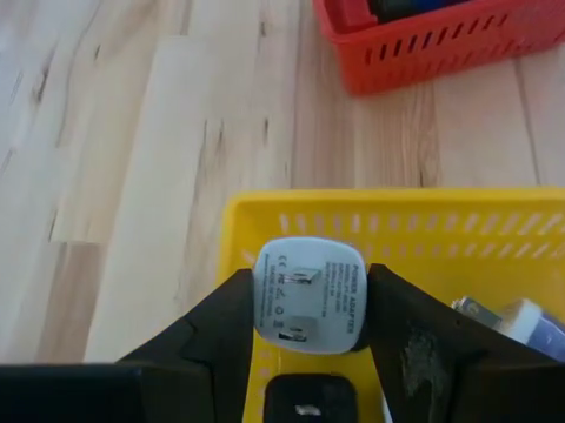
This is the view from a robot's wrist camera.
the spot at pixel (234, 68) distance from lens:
9.5 in
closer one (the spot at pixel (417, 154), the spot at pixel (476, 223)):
the spot at pixel (476, 223)
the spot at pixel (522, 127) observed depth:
7.8 in
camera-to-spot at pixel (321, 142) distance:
8.3 in
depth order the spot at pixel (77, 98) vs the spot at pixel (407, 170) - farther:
the spot at pixel (77, 98)
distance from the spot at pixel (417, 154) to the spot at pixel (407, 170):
0.4 in
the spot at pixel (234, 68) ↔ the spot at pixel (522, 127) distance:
6.6 in
